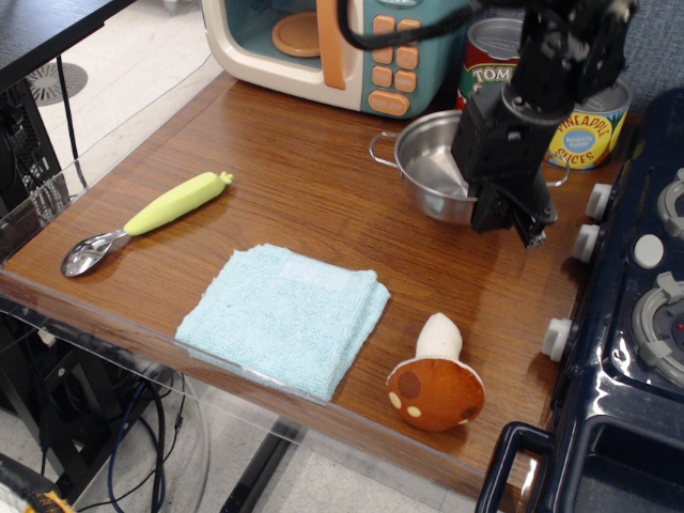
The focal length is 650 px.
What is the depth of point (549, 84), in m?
0.327
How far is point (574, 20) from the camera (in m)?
0.276
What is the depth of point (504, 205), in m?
0.393
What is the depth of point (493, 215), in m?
0.399
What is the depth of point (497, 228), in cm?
43.2
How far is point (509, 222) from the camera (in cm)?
42.6
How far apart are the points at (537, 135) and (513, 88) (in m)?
0.029
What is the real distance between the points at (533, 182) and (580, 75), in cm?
7.6
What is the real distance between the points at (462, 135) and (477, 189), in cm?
6.4
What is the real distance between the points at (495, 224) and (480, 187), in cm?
2.7
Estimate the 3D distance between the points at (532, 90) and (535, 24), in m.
0.033
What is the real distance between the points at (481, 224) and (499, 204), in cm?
2.7
